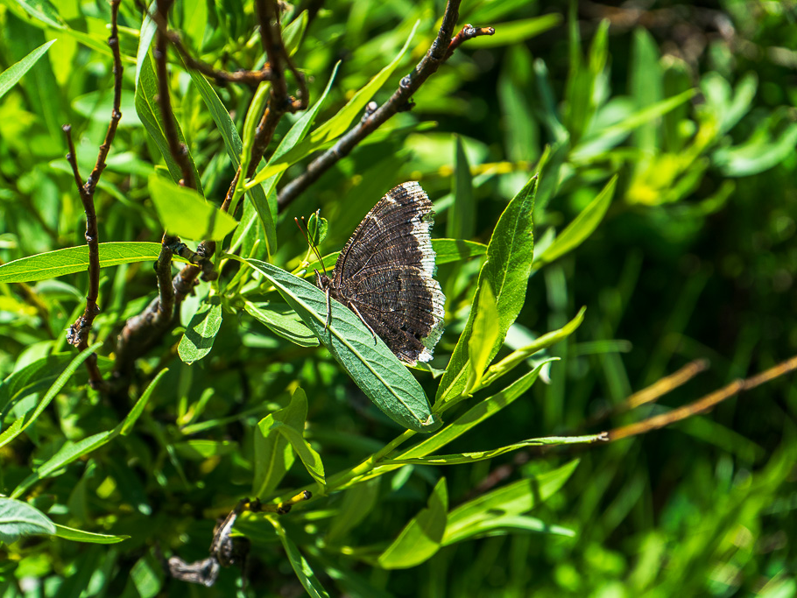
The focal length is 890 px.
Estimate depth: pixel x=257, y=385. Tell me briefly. Pixel x=257, y=385 is at a depth of 13.0 in.
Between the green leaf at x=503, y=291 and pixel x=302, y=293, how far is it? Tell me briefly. The actual distance between pixel x=302, y=293 and the green leaf at x=503, y=291 is close to 2.0 in.
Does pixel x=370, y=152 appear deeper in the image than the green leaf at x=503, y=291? Yes.
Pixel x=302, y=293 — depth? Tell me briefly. The z-distance from the camera to pixel x=302, y=293 is 8.6 in.
